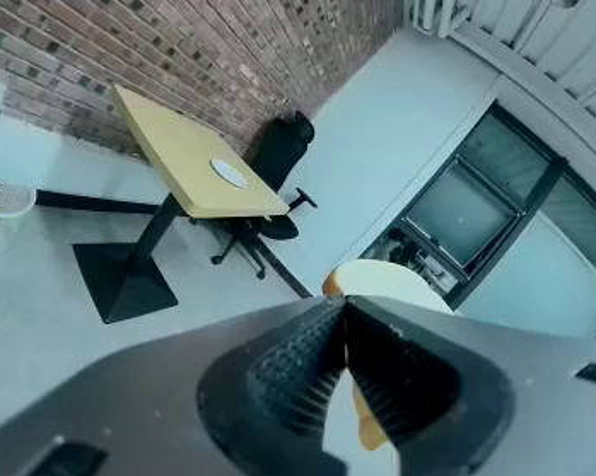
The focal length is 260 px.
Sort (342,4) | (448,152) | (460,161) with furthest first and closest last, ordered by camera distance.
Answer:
(460,161) → (448,152) → (342,4)

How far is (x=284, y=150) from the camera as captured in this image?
6.576 feet

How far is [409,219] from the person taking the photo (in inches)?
93.68

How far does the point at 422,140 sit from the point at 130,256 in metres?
2.191

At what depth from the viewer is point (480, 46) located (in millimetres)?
1545

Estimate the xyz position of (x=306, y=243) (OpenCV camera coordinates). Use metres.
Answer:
(0.073, 0.047, 2.322)

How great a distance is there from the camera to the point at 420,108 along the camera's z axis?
189.7 cm

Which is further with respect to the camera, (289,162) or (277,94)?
(289,162)

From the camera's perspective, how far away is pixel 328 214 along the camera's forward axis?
2238 mm

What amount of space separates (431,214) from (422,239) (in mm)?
273

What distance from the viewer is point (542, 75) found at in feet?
4.528

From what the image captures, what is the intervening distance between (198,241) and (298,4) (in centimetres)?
173.4

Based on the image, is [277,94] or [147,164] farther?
[277,94]

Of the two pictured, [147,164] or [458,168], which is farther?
[458,168]

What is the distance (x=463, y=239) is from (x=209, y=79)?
254.3cm

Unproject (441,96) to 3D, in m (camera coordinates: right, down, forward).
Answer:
(1.278, -1.230, 1.825)

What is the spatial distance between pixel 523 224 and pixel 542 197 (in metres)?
0.352

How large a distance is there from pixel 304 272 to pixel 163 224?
4.782ft

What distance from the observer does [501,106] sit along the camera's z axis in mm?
1932

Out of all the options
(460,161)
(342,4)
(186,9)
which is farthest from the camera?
(460,161)

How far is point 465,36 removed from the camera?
1577mm

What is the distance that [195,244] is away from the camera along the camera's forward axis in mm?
1877

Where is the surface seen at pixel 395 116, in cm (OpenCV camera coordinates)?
(85.1, -105.1, 197.9)
